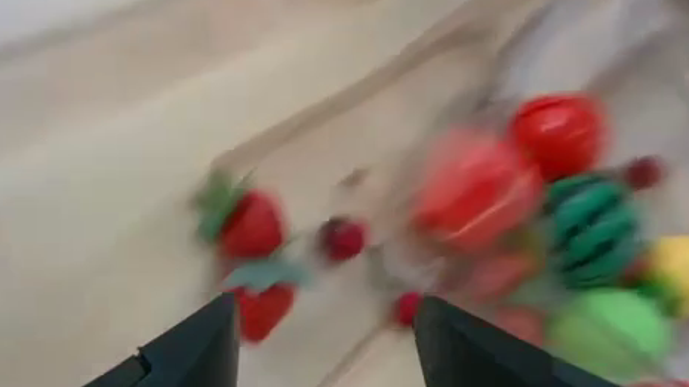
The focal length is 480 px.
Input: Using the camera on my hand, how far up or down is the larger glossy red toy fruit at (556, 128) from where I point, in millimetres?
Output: Up by 19 mm
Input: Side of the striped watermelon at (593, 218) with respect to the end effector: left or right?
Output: Right
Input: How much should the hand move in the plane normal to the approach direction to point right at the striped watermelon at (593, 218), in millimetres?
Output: Right by 146 mm; down by 21 mm
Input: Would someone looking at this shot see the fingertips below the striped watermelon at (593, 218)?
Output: Yes
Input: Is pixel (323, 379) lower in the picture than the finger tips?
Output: Yes
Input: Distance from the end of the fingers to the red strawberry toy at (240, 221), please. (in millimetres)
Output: 107 mm
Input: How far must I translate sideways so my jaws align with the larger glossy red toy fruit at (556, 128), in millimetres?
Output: Right by 138 mm
